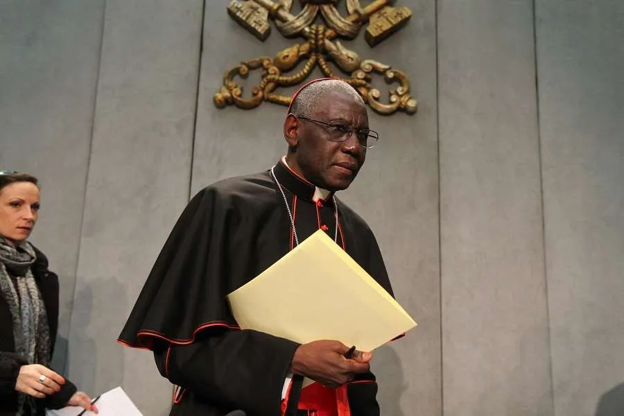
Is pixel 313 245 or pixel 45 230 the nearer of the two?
pixel 313 245

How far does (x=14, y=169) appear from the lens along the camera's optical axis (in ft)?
11.1

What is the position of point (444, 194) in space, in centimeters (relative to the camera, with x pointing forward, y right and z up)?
(334, 73, 7)

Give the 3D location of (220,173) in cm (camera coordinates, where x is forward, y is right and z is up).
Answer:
(335, -51, 19)

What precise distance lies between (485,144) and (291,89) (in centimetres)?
115

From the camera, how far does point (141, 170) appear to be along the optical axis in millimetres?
3330

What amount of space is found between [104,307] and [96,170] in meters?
0.75

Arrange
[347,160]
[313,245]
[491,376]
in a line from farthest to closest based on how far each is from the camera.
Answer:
[491,376], [347,160], [313,245]

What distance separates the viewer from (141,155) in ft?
11.0

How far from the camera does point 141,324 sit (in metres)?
1.58

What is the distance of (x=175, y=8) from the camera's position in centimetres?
356

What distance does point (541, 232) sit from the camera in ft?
10.8

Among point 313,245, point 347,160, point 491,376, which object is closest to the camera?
point 313,245

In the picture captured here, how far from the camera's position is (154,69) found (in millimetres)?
3479

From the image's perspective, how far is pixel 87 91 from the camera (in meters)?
3.51

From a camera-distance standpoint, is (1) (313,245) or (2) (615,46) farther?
(2) (615,46)

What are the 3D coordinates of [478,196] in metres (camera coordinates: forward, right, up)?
(3.33, 0.92, 0.07)

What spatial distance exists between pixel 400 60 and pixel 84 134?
187cm

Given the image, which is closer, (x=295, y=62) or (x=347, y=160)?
(x=347, y=160)

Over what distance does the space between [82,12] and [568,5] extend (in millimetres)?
2914

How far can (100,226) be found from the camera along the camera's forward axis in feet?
10.7

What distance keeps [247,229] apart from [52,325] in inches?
58.3

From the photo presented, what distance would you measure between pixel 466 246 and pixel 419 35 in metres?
1.27
